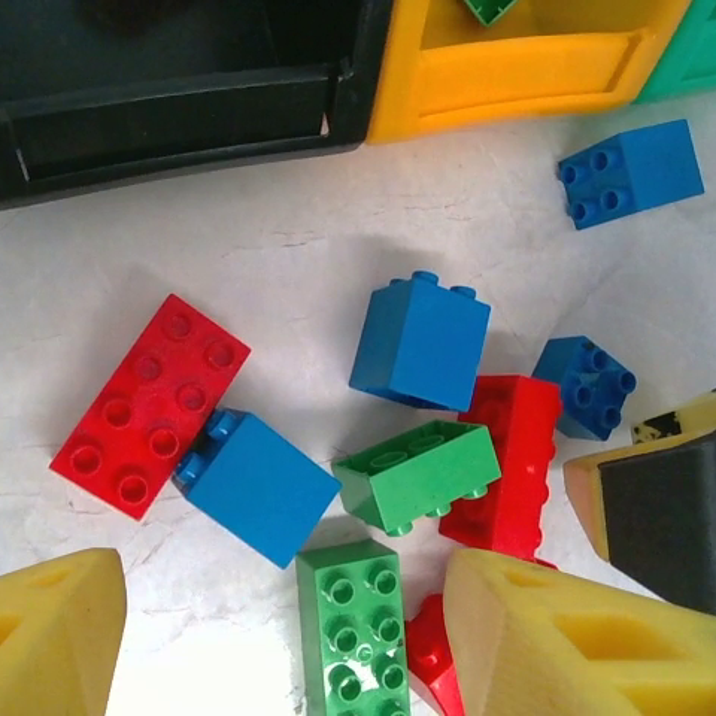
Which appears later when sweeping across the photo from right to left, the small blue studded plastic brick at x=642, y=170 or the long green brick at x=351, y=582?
The long green brick

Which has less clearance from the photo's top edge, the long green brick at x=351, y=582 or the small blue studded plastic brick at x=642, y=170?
The small blue studded plastic brick

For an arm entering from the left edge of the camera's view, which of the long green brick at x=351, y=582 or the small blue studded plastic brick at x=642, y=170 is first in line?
The long green brick

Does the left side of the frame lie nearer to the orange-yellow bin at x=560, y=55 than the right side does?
No

